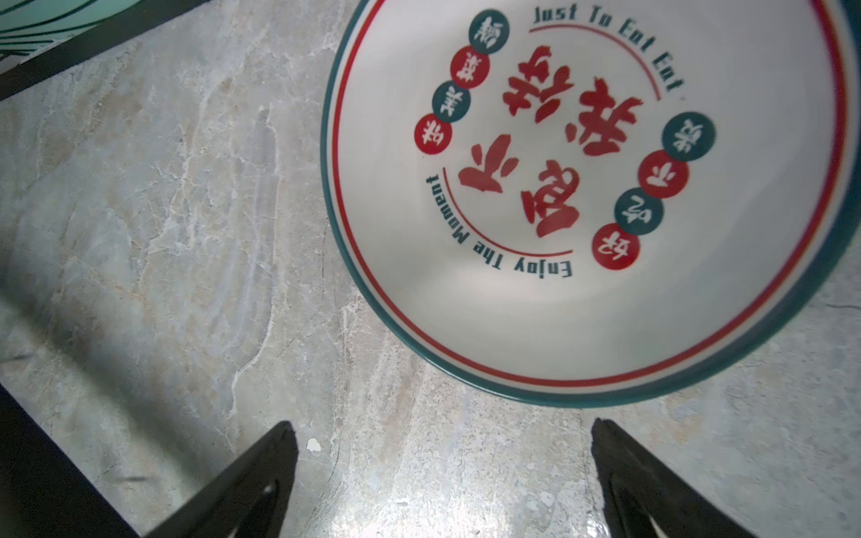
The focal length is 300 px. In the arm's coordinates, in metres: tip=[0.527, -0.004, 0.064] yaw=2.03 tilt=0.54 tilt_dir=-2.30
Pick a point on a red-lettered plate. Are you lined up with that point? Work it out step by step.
Red-lettered plate: pixel (586, 200)
Spot straight below the gripper: (463, 378)
Gap right in the picture ≈ 0.055 m
Gap up in the picture ≈ 0.078 m
Picture right, in the arm's axes = (cos(yaw), sin(yaw)) = (cos(2.03), sin(2.03)) = (-0.443, 0.896)
Picture up, in the arm's axes = (-sin(yaw), cos(yaw)) = (-0.896, -0.443)
Move = gap right * picture right + gap up * picture up = 0.055 * (-0.443, 0.896) + 0.078 * (-0.896, -0.443) = (-0.094, 0.015) m
New position = tip + move = (0.527, -0.004) + (-0.094, 0.015) = (0.433, 0.011) m
Length of the move = sqrt((-0.094)^2 + 0.015^2) = 0.095 m
Lined up (within 0.02 m)? 0.095 >= 0.02, so no
